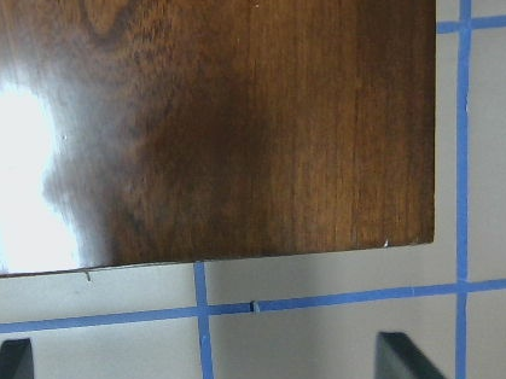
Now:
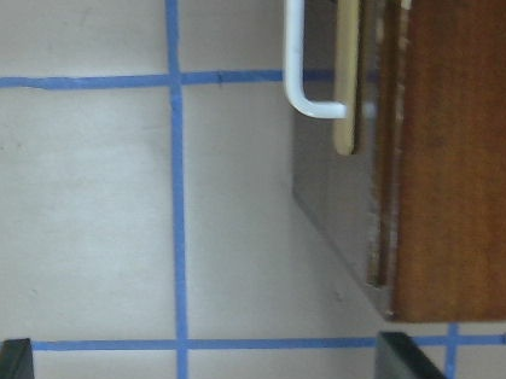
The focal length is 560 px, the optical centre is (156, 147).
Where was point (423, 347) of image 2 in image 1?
[175, 320]
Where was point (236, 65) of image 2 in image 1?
out of view
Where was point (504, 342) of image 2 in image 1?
[251, 309]
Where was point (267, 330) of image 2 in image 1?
[25, 313]
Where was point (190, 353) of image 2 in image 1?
out of view
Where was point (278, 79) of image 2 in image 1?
hidden
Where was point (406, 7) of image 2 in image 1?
out of view
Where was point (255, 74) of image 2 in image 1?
out of view
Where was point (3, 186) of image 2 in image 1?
out of view
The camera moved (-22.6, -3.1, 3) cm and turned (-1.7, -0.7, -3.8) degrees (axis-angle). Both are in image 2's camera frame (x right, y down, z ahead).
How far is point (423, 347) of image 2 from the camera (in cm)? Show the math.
In image 1: (175, 320)
Lens distortion: small
Without the rotation = (175, 320) rotated by (1.7, 0.7, 3.8) degrees = (171, 303)
Parallax in x = 171 - 423 = -252 px
Pixels from centre = 171 - 156 = 15 px
Depth = (focal length × move right - pixels from centre × move ahead) / parallax = (560 × (-22.6) - 15 × 3) / (-252) = (-12656 - 45) / (-252) = -12701 / (-252) = 50.4 cm
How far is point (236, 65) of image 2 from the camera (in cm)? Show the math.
In image 1: out of view, so can't triangulate
Depth ≈ 45.4 cm
